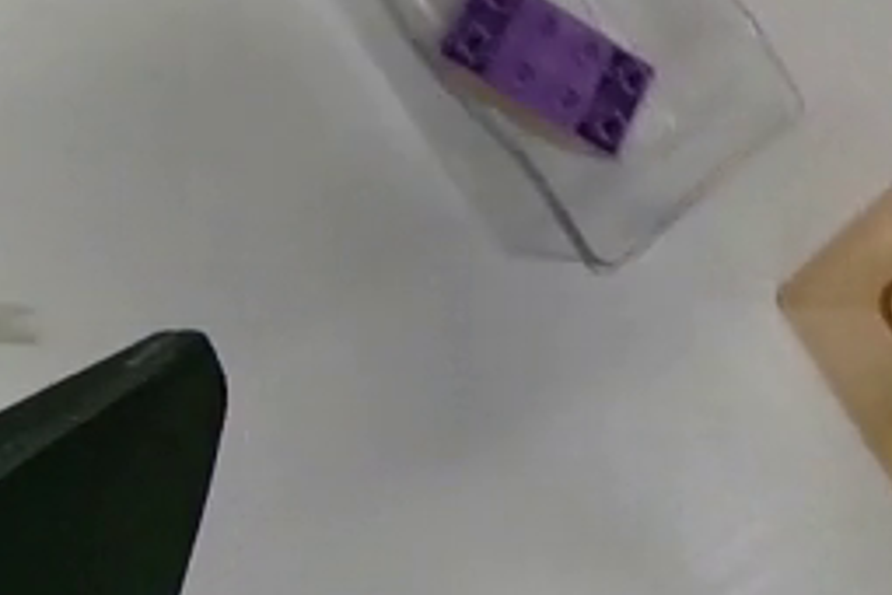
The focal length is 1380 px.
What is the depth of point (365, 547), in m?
0.380
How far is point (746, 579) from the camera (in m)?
0.434
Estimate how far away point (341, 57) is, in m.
0.378
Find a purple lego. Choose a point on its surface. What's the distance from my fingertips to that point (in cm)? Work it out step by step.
Where the fingertips would meet: at (580, 373), depth ~ 14.9 cm
Purple lego: at (515, 40), depth ~ 37.6 cm
Forward = object depth - fingertip depth = 37.6 - 14.9 = 22.7 cm
Right of the fingertips ~ -2.7 cm
Down from the fingertips ~ -6.6 cm
Distance = sqrt(forward**2 + right**2 + down**2) = sqrt(22.7**2 + (-2.7)**2 + (-6.6)**2) = 23.8 cm
